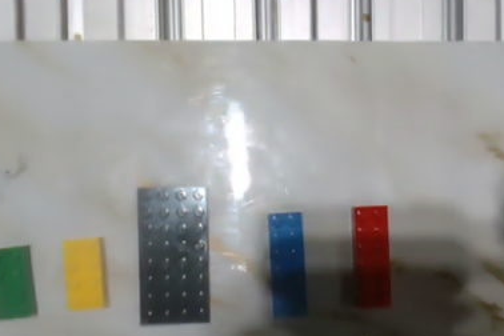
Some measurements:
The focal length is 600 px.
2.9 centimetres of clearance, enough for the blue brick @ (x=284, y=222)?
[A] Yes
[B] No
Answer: A
